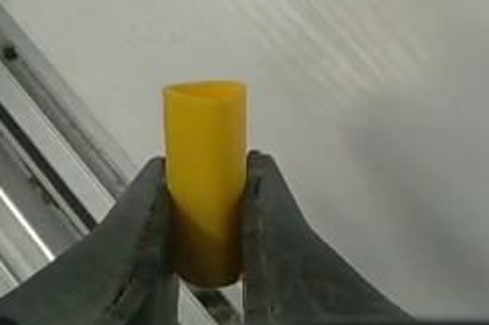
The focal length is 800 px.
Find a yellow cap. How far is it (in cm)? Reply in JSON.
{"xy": [205, 114], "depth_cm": 11.9}
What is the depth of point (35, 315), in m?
0.076
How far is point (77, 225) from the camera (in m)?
0.233
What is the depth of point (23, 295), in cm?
8.4
